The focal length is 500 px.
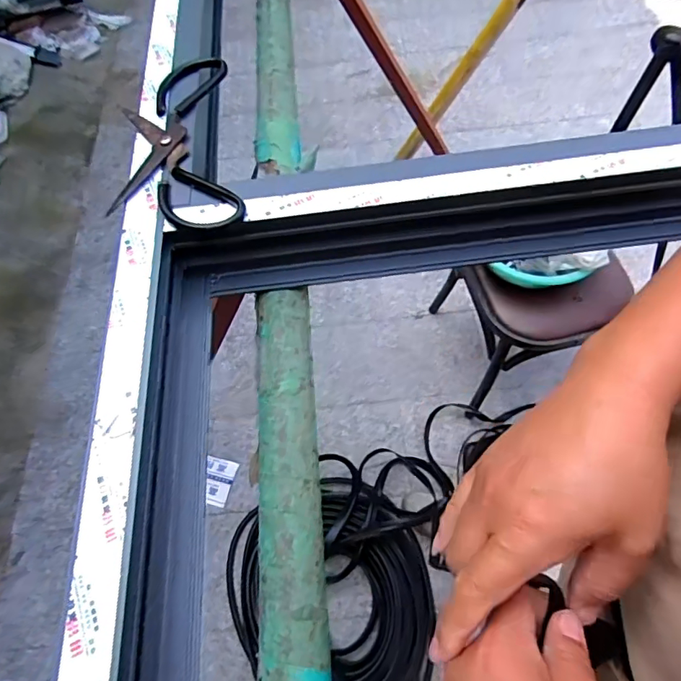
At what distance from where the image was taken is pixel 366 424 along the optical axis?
1.559 meters

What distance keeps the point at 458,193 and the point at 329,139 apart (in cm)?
218.8

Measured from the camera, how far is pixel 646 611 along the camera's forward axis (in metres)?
0.311

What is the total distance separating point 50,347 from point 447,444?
1.449 meters

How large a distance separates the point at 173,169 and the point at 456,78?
1566mm

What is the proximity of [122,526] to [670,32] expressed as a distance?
4.264 ft

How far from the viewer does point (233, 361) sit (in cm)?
173.5

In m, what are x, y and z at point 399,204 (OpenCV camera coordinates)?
(0.051, -0.118, 0.430)

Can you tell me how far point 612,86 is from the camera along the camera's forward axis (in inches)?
92.39

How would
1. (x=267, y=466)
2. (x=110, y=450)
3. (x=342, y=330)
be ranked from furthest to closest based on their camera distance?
(x=342, y=330) → (x=267, y=466) → (x=110, y=450)

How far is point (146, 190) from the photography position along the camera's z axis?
0.461 meters

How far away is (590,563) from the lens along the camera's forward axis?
0.280 m

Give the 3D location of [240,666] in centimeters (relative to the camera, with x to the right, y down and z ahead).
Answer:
(-25.7, 84.0, 127.6)

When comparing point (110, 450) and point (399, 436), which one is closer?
point (110, 450)

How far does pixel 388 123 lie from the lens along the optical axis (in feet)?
7.259

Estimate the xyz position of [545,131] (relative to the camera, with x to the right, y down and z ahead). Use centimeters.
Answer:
(89.8, -91.4, 217.0)

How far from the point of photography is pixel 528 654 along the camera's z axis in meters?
0.264

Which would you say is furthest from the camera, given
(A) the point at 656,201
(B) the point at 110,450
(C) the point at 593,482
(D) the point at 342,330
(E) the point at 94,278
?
(E) the point at 94,278

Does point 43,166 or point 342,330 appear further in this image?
point 43,166

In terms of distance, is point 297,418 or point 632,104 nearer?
point 297,418

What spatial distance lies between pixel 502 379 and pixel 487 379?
0.196m

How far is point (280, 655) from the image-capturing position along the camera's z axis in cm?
34.3

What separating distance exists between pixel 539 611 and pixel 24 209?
100.49 inches
